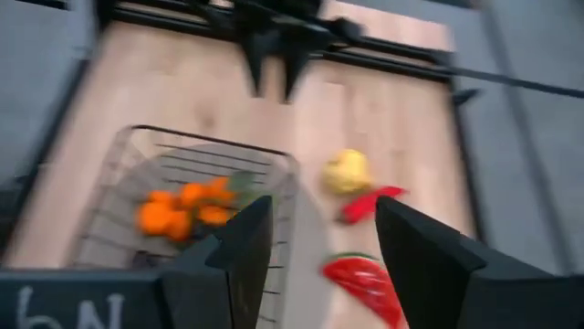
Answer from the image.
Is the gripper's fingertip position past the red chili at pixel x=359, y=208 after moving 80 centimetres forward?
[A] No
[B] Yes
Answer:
B
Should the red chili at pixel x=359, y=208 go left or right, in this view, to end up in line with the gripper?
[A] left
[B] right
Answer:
A
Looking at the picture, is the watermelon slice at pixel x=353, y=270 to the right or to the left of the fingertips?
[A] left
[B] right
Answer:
B
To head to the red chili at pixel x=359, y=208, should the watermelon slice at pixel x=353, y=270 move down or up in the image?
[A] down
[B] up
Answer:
B
